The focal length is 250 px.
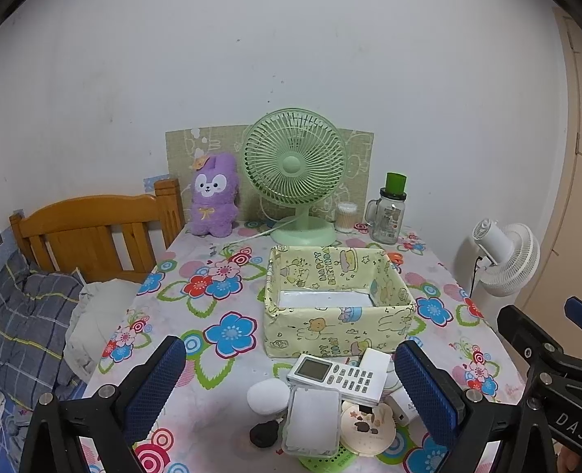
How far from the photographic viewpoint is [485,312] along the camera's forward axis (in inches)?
41.44

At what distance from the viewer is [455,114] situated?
0.62m

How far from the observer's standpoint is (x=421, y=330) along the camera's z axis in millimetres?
367

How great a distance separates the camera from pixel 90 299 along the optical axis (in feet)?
1.56

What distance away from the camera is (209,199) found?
616mm

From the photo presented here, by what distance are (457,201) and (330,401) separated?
0.82 m

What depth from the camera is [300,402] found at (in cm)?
22.8

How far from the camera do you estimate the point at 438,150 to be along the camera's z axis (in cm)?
67.5

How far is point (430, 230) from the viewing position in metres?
0.80

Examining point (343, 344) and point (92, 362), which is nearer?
point (343, 344)

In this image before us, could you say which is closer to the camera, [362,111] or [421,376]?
[421,376]

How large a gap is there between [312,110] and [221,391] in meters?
0.66

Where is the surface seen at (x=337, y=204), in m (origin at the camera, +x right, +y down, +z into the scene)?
(0.129, -0.090, 0.695)

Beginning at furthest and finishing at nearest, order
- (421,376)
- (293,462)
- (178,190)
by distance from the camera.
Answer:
(178,190)
(293,462)
(421,376)

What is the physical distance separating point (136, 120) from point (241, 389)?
2.436 ft

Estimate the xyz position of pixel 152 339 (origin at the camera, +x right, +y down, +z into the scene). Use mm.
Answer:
(-222, 158, 332)

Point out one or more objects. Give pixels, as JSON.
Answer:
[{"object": "yellow box", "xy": [338, 302]}]

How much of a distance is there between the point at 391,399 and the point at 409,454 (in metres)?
0.08
